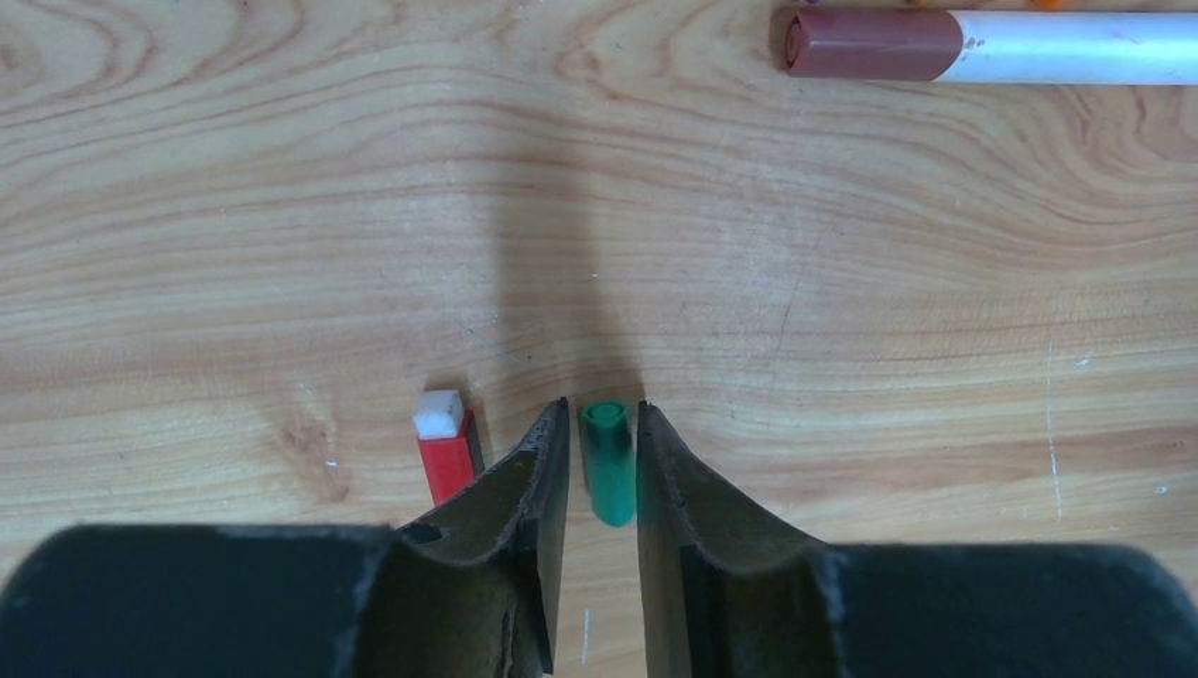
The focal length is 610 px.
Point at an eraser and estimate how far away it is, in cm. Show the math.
Pixel: (447, 449)
Edge pixels: (420, 450), (477, 438)
Size in the image = sqrt((477 - 420)**2 + (450 - 438)**2) = 58 px
Real size ~ 1.3 cm
Depth = focal length * real size / size in the image = 610 * 1.3 / 58 = 13.7 cm
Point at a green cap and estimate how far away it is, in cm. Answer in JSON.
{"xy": [609, 473], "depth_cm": 15.0}
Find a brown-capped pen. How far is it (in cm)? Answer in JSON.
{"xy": [989, 45], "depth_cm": 11.4}
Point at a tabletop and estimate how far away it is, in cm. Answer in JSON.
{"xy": [848, 283], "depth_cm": 14.4}
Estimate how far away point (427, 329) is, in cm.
14.2
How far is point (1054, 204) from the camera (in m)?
0.14
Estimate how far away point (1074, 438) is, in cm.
16.6
